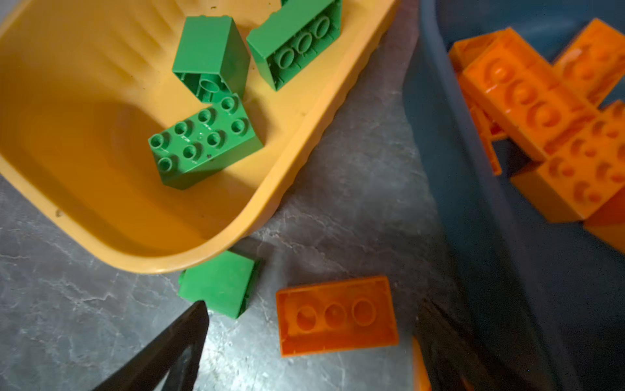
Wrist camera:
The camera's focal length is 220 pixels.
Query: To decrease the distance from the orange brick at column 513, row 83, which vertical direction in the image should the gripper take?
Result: Up
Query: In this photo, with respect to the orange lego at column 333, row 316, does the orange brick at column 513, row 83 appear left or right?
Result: Right
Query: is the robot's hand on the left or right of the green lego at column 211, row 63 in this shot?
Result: Right
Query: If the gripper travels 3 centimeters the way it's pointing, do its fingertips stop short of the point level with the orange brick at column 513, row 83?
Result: Yes
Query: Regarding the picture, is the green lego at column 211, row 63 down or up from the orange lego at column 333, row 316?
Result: Up
